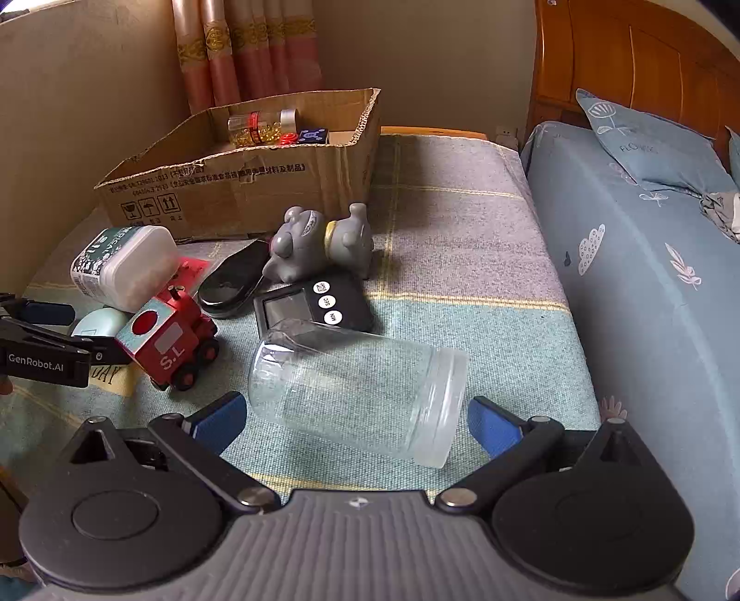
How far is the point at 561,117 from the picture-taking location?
0.837 metres

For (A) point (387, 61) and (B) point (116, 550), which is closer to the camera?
(B) point (116, 550)

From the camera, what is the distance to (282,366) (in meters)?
0.133

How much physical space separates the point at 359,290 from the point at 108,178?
276 millimetres

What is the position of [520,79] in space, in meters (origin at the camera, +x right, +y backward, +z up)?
(0.581, -0.915, 0.855)

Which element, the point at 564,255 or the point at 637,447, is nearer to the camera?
the point at 637,447

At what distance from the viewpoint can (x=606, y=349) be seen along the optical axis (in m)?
0.528

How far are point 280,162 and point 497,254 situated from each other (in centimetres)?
17.6

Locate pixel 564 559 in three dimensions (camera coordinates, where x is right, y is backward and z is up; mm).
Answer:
(31, -35, -36)

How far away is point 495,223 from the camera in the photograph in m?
0.279

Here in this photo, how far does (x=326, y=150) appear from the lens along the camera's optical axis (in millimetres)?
214

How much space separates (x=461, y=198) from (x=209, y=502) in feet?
1.060

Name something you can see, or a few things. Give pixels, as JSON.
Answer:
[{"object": "wooden headboard", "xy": [625, 60]}, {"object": "clear glass jar", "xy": [356, 393]}]

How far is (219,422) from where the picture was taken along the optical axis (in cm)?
10.6

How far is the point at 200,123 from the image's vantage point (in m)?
0.391

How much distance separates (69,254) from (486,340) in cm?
44.6

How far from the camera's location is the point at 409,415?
13.1 cm

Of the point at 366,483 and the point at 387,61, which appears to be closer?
the point at 366,483
